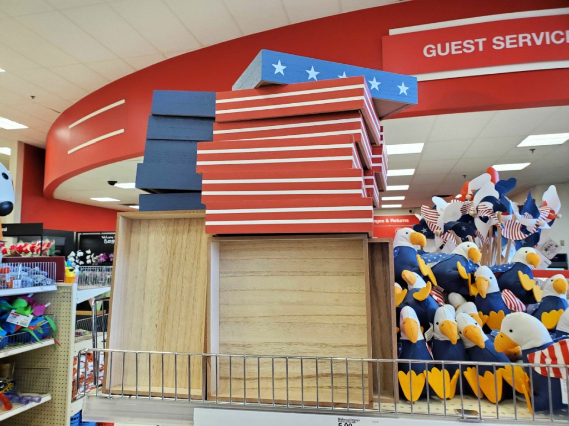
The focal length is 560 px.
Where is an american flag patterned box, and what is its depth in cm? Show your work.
Position in the image: (289, 216)
Edge pixels: (205, 218), (373, 214)
Span in the image = √((373 - 205)² + (218 - 214)²) = 168 px
Physical span ≈ 26.9 cm
Depth = focal length × physical span / span in the image = 560 × 26.9 / 168 = 89.7 cm
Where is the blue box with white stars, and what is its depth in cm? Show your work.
Position in the image: (320, 69)
Edge pixels: (250, 64), (415, 93)
Span in the image = √((415 - 250)² + (93 - 64)²) = 168 px
Physical span ≈ 30.8 cm
Depth = focal length × physical span / span in the image = 560 × 30.8 / 168 = 102.7 cm
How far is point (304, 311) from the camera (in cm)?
96.1
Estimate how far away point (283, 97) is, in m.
0.950
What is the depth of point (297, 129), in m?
0.947
